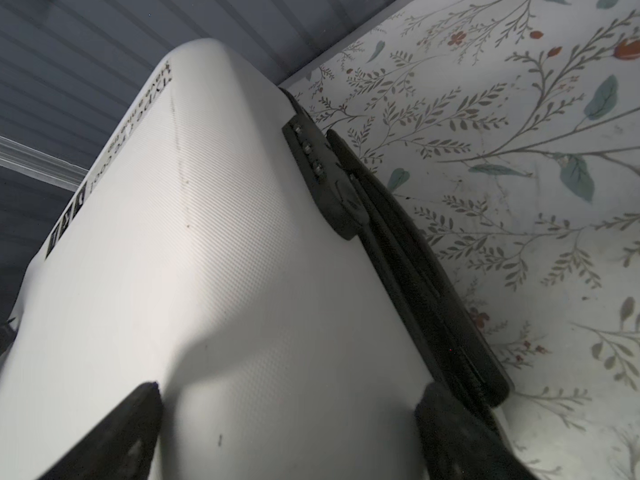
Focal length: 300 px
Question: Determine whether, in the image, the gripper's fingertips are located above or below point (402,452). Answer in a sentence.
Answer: In the image, the gripper's fingertips are above point (402,452).

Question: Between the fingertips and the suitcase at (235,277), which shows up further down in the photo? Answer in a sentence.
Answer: The fingertips are further down in the photo.

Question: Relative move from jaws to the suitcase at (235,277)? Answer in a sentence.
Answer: You'd move 1.6 cm to the left, 3.2 cm up and 1.7 cm forward.

